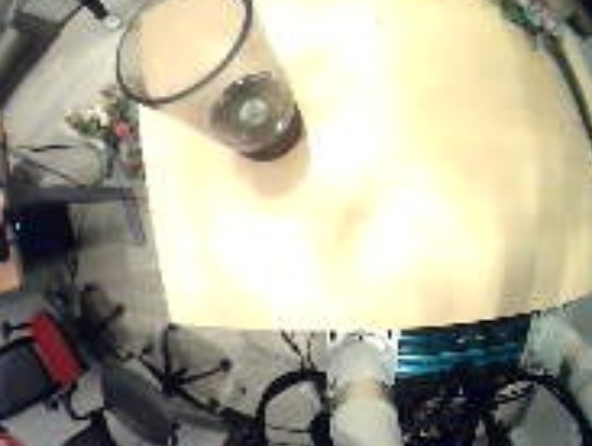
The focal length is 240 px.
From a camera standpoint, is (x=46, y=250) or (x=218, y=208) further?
(x=46, y=250)

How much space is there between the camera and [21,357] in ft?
2.443

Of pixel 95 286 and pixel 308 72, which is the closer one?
pixel 308 72

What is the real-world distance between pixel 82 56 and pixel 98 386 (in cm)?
267.4

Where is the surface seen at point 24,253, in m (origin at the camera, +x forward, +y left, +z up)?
(1.041, 1.966, -0.160)

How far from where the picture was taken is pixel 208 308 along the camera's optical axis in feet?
1.388

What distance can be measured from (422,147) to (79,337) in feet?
7.520

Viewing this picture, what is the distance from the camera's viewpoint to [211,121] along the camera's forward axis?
185mm

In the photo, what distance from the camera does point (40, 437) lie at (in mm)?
538

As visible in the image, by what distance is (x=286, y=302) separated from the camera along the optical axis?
1.320ft

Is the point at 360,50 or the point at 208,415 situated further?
the point at 208,415

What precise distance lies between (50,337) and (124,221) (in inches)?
36.22

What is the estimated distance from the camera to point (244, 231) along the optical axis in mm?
404

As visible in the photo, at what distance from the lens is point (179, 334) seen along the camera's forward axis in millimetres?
1267

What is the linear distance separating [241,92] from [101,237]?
1714 millimetres

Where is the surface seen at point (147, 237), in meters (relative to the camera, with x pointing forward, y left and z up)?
(1.243, 0.867, -0.069)

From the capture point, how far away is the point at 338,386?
0.347m

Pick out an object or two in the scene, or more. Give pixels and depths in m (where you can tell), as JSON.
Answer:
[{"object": "clear glass vase", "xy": [211, 59]}, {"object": "table", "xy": [422, 150], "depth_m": 0.360}]
